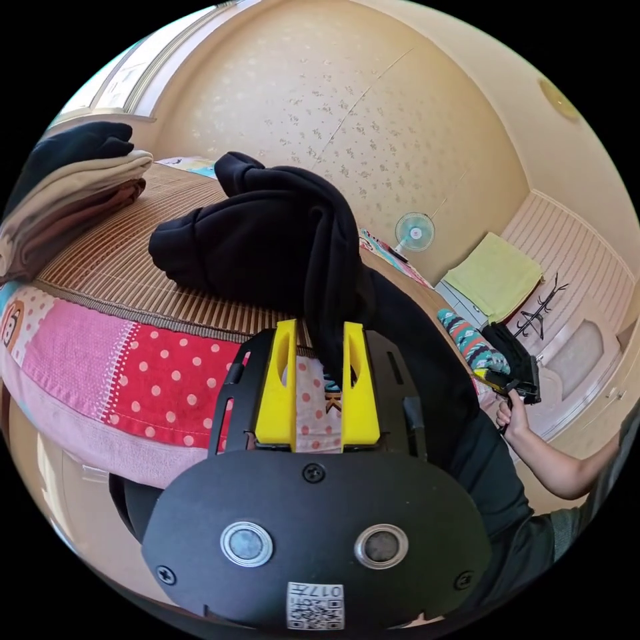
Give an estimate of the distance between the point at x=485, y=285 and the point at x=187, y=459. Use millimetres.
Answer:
2902
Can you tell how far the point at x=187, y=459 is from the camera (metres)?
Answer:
0.10
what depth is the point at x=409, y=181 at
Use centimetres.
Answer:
148
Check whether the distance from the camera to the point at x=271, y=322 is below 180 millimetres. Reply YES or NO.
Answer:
NO
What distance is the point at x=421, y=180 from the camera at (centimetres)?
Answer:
146
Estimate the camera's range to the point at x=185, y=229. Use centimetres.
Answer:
14
